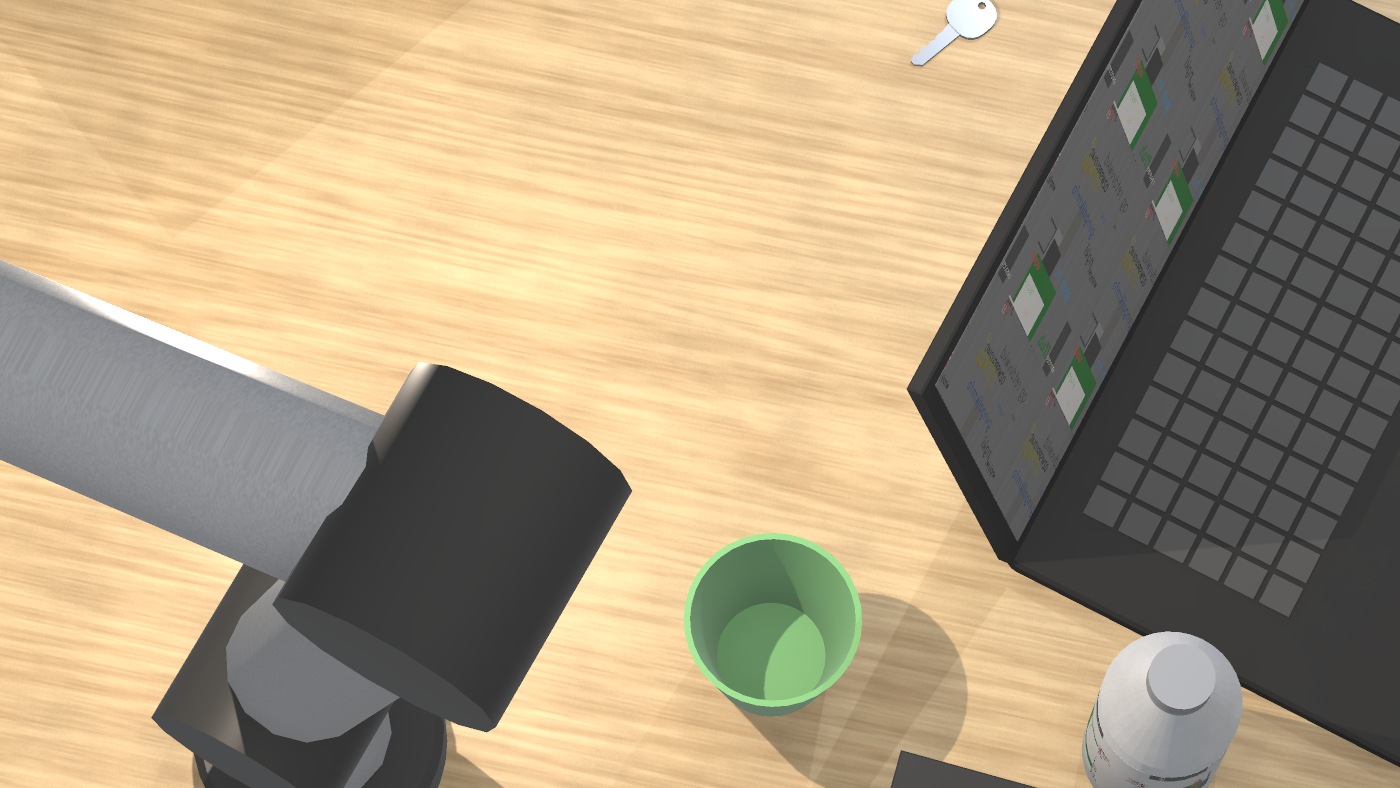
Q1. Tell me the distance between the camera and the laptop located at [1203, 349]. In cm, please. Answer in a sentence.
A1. The distance between the lens and the laptop located at [1203, 349] is 228 centimeters.

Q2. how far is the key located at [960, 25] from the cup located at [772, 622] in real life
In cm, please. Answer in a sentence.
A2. The 3D distance between the cup located at [772, 622] and the key located at [960, 25] comes to 32 centimeters.

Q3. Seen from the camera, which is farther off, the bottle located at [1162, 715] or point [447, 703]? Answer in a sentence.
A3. When the bottle located at [1162, 715] and point [447, 703] are compared by camera distance, the farther is the bottle located at [1162, 715].

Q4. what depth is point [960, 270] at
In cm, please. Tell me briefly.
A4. From the lens, point [960, 270] is about 231 centimeters away.

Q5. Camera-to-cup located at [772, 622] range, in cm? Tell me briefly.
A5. The depth of the cup located at [772, 622] is 225 centimeters.

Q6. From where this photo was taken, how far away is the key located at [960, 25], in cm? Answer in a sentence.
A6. In camera coordinates, the key located at [960, 25] has a depth of 234 centimeters.

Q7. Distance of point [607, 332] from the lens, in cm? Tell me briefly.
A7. Point [607, 332] sits 230 centimeters from the camera.

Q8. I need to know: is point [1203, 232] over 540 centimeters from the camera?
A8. no

